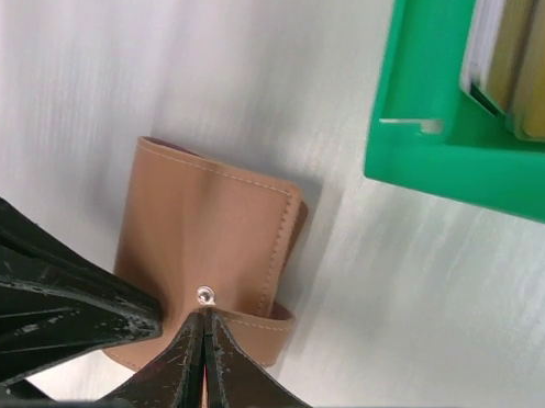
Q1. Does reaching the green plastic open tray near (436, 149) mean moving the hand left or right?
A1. right

